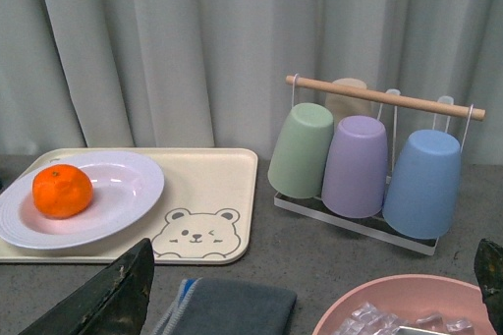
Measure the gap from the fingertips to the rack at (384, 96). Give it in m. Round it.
0.42
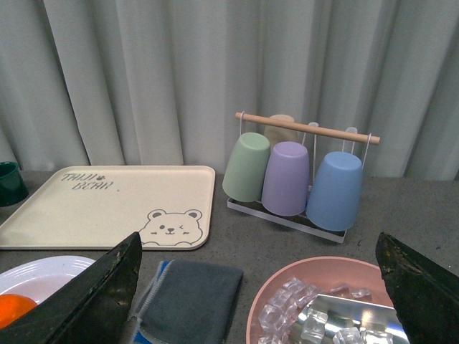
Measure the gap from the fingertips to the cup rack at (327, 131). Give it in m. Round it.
0.42
